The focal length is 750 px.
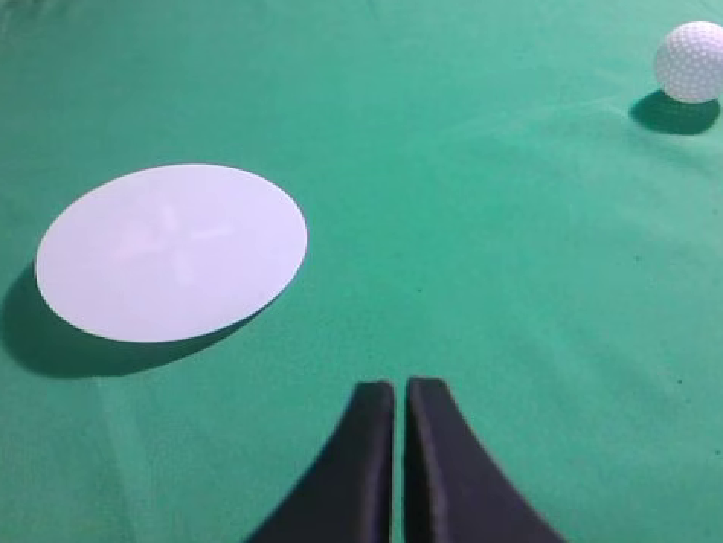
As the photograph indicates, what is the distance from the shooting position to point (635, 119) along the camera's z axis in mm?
381

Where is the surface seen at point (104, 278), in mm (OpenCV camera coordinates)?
(-112, 3, 335)

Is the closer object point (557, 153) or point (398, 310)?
point (398, 310)

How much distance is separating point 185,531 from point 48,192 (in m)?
0.230

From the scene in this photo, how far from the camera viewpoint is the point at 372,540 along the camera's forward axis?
0.076 metres

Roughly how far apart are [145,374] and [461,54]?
0.913 ft

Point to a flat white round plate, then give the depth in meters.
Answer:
[171,250], 0.346 meters

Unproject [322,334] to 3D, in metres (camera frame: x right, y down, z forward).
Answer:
(-0.016, 0.026, 0.305)

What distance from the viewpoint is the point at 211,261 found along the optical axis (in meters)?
0.339

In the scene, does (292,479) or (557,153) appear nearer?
(292,479)

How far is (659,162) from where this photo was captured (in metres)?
0.352

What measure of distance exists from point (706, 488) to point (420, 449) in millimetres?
178

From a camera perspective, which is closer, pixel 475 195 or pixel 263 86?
pixel 475 195

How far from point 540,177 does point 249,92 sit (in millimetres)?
200

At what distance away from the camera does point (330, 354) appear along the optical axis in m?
0.297

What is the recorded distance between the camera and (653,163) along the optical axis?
0.352 m

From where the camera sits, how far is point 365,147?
400mm

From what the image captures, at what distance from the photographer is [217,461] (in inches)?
10.61
